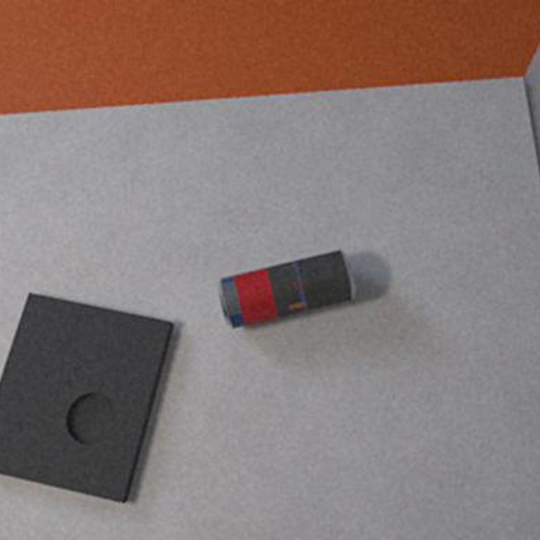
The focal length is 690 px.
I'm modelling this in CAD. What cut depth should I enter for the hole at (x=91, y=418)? 1.0 cm.
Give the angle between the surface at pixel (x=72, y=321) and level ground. 0 deg.
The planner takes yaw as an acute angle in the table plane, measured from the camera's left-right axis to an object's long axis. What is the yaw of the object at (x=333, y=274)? 13 deg.
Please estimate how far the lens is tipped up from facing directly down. 18 deg.
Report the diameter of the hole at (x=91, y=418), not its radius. 5.1 cm.
